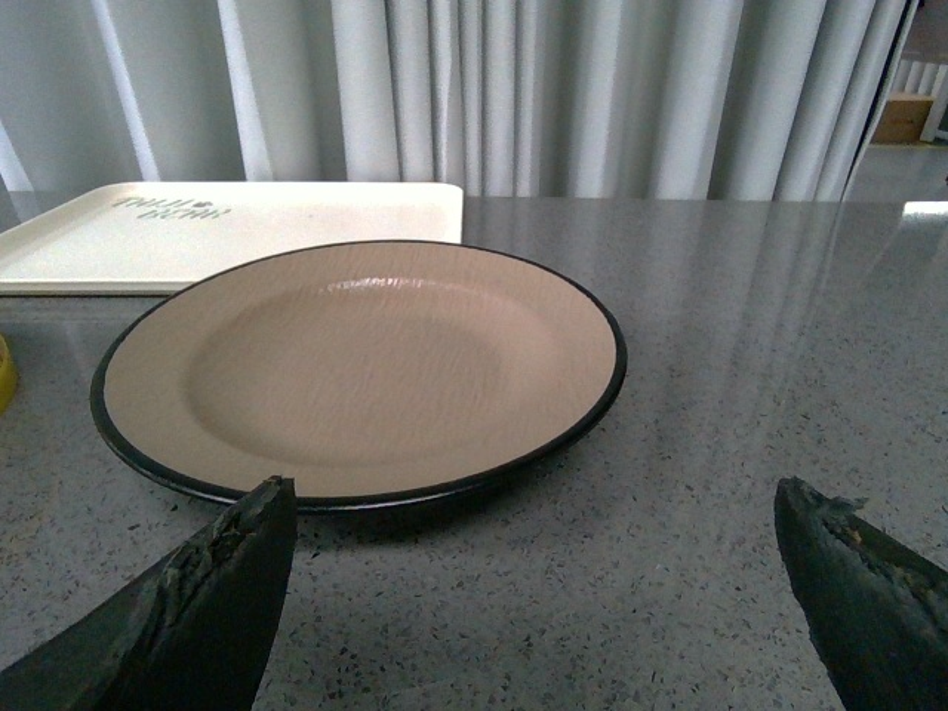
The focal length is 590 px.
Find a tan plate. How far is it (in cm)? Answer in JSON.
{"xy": [382, 374], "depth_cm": 29.4}
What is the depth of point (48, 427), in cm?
28.6
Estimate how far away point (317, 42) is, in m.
0.605
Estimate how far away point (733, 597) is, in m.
0.202
